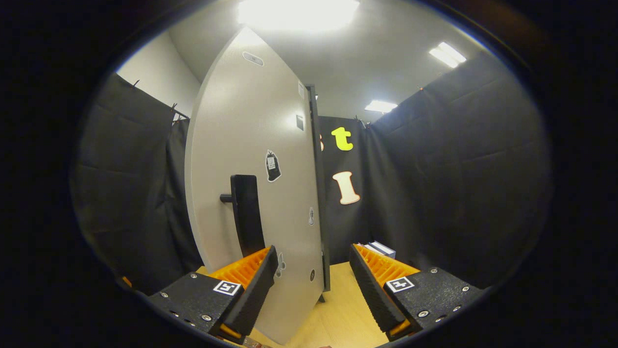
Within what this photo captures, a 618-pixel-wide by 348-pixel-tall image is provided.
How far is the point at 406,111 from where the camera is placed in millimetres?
913

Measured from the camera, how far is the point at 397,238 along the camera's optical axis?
3.047 feet

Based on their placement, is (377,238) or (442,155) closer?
(442,155)

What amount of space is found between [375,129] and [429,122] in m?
0.634

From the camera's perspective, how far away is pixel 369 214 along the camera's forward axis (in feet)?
3.850

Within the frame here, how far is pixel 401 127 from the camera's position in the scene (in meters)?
0.998

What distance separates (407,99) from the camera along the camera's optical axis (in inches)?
34.50

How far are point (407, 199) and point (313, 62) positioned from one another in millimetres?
2351

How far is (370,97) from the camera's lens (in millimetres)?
2647

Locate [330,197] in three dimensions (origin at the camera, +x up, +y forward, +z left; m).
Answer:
(-0.201, 1.174, -0.166)

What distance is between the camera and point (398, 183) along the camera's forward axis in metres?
1.044

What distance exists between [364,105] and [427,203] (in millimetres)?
2932

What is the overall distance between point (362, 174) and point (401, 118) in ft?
2.064

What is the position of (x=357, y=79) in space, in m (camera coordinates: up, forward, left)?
(1.853, 2.162, -0.823)

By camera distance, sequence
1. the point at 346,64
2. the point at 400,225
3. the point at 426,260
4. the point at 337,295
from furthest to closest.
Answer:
the point at 346,64 > the point at 400,225 > the point at 426,260 > the point at 337,295

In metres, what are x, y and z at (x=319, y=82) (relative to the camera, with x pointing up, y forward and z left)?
(1.794, 2.271, -0.175)

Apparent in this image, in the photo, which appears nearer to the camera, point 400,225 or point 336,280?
point 336,280

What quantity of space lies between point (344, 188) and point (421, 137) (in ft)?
2.395

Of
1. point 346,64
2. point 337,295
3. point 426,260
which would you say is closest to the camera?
point 337,295

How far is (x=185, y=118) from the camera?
3.051ft

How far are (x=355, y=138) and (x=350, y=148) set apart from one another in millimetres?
144

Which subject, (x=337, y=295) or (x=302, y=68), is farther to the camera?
(x=302, y=68)

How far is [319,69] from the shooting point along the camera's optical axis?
195.9cm
